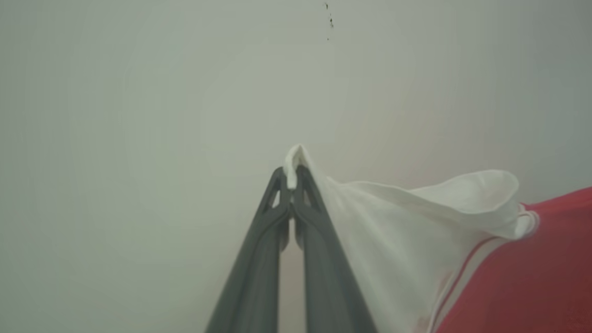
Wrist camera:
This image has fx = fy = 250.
How far is the point at <311, 47> from where the picture was taken?
36.3 cm.

How far is the pale wall seen at <126, 108> from where the picture was taken?
32.2 cm.

How far is the point at <66, 8> from where the picture was taken?
28.4 cm.

How far is the point at <234, 15> from where the picture was taken?
33.3 cm.

How far is the point at <66, 6> from where the picture was taken?
28.3 cm.

How far is the point at <458, 85> from where the picture was taken?
42.1 cm.

How far does the camera sit from the point at <81, 117>?
30.6 cm.

How far back from the lens is the point at <100, 102>?
31.1 cm.

